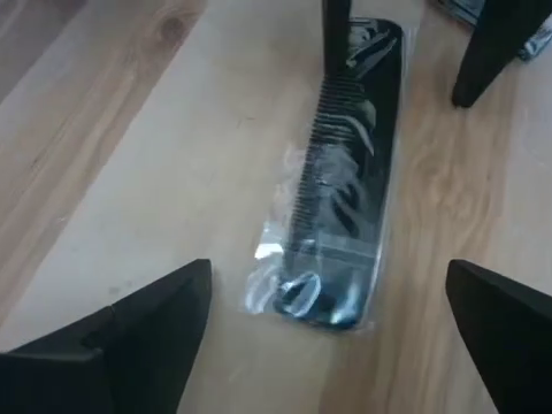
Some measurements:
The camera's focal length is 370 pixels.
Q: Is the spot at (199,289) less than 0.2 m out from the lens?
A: Yes
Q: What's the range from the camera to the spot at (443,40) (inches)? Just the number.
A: 6.3
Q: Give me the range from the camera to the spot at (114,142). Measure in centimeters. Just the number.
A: 13.2
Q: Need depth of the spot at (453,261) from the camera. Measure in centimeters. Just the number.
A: 10.2
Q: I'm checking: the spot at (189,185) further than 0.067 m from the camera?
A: Yes
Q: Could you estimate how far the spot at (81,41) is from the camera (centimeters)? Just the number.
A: 14.8
